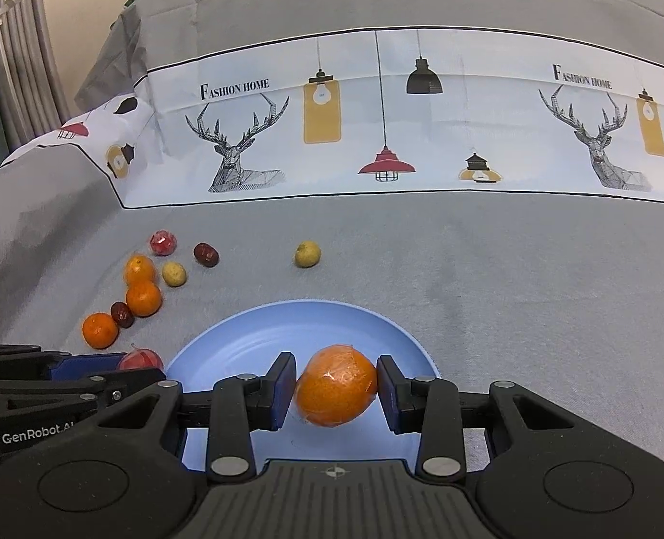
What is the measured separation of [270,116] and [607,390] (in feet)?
1.928

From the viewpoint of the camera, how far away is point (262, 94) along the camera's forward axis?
557 millimetres

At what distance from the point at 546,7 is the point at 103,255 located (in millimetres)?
812

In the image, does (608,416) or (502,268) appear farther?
(502,268)

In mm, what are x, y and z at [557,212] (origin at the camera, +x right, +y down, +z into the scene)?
(284, -74, 388)

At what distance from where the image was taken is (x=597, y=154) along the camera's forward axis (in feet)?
1.489

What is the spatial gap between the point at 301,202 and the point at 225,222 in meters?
0.103

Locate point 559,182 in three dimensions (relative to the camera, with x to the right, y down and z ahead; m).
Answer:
(0.335, -0.131, 0.443)

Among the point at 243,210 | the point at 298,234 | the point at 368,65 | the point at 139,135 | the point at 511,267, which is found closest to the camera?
the point at 511,267

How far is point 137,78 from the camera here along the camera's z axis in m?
0.581

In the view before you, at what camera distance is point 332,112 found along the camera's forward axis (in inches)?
21.23

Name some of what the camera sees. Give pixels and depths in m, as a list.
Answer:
- wrapped orange (337, 390): 0.131 m

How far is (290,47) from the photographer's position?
521 mm

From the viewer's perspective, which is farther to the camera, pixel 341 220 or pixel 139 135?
pixel 139 135

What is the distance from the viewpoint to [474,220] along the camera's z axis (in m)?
0.392

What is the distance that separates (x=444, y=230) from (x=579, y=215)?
0.193 m

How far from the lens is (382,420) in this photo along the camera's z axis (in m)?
0.217

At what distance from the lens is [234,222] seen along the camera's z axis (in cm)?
45.2
